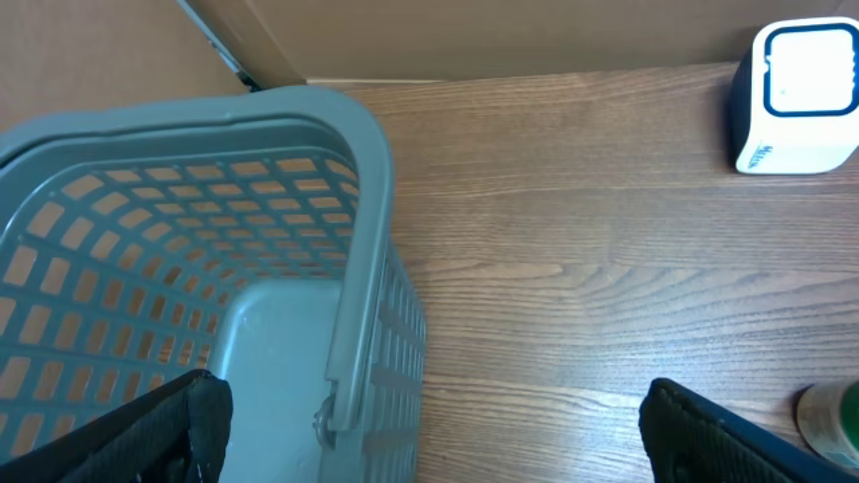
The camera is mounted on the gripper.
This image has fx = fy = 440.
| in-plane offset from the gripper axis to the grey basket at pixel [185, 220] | Left: 20.9 cm / down: 7.4 cm |
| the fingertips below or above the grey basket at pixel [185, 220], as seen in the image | Below |
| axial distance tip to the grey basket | 27.0 cm |
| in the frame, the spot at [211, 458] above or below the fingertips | Below |
